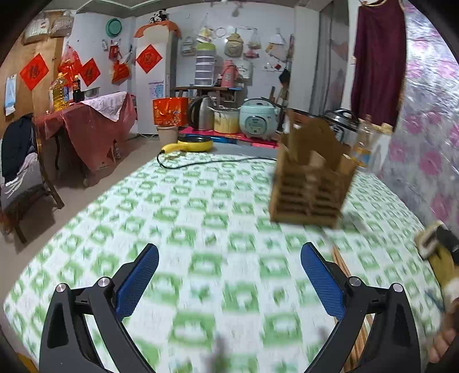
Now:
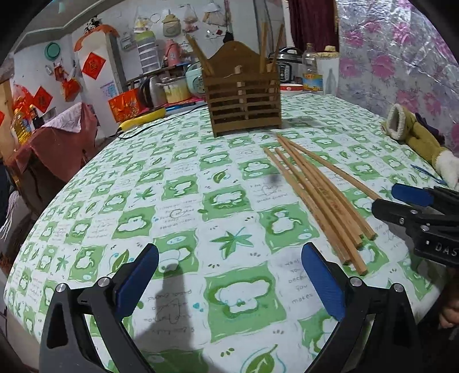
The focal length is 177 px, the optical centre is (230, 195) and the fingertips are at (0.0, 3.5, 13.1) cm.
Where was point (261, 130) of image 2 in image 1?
[315, 229]
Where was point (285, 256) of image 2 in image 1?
out of view
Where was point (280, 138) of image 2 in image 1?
[333, 248]
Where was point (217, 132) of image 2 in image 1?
[275, 218]
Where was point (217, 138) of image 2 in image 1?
[274, 227]
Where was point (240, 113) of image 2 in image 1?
[304, 208]
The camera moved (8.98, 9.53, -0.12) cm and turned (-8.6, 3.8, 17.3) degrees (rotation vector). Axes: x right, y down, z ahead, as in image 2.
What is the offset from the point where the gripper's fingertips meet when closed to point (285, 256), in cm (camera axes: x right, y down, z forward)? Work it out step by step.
Match in image 1: out of view, so can't triangulate
Estimated depth ~ 11.5 cm
Right of the camera ~ 3.9 cm
Down from the camera ~ 4.2 cm
Offset = (right, down, depth) - fingertips = (3.9, 4.2, 11.5) - (0.0, 3.5, 13.1) = (3.9, 0.7, -1.6) cm
Is that point where the fingertips would close? maybe
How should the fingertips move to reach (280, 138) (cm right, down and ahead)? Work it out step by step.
Match in image 1: (333, 248)
Lens distortion: too large to triangulate
Estimated depth ~ 27.1 cm
Right of the camera ~ 8.2 cm
Down from the camera ~ -9.4 cm
Offset = (right, down, depth) - fingertips = (8.2, -9.4, 27.1) - (0.0, 3.5, 13.1) = (8.2, -12.9, 14.0) cm
Is that point where the fingertips would close? no
